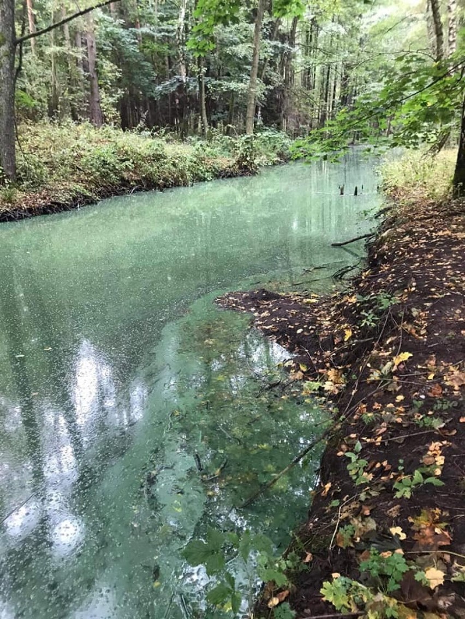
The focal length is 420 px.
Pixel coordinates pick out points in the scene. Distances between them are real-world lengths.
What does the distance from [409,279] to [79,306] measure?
4003 millimetres

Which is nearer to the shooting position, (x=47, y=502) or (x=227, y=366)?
(x=47, y=502)

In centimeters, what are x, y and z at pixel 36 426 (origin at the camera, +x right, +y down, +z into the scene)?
(-153, 91, 331)

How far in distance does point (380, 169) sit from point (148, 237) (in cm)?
1004

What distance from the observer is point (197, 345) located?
4.49 m

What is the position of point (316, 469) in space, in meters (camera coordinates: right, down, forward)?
(0.54, 1.02, 2.71)

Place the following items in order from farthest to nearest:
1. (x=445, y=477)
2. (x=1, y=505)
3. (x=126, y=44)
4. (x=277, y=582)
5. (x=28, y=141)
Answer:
(x=126, y=44) → (x=28, y=141) → (x=1, y=505) → (x=445, y=477) → (x=277, y=582)

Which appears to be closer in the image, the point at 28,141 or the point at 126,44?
the point at 28,141

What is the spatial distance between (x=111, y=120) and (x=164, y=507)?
21275 mm

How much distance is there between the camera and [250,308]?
5.28 metres

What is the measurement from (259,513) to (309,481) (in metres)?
0.39

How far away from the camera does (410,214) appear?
7008 mm

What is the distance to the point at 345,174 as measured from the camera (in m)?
18.4

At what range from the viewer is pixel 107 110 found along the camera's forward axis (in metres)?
19.8

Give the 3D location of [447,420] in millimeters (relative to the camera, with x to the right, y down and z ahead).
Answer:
(1146, 595, 2266)

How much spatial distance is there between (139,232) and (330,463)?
7842 millimetres

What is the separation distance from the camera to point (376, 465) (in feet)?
7.14

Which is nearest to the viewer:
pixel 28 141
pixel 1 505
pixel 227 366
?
pixel 1 505

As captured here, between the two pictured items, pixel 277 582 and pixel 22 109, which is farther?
pixel 22 109

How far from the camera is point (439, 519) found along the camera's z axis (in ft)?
5.48

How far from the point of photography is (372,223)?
9.47m

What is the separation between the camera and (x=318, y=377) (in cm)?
373

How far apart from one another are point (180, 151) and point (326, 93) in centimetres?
2403
